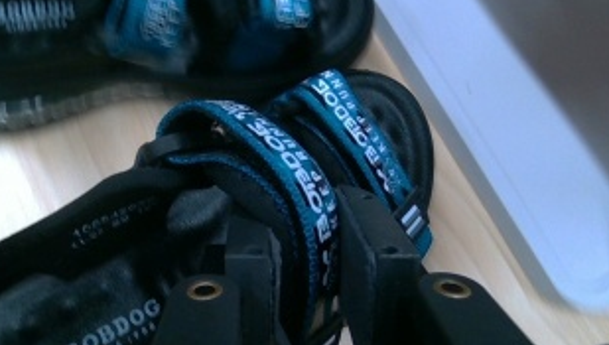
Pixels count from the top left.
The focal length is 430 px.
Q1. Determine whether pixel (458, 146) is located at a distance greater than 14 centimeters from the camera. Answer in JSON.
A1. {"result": true}

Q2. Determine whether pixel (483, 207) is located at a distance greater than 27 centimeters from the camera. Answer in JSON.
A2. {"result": false}

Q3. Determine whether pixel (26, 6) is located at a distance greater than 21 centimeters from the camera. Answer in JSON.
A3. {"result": false}

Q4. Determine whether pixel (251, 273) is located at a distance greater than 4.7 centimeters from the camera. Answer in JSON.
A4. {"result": true}

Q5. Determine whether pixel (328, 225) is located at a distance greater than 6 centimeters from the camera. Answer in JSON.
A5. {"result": true}

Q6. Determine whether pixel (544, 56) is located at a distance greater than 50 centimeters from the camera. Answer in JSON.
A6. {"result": false}

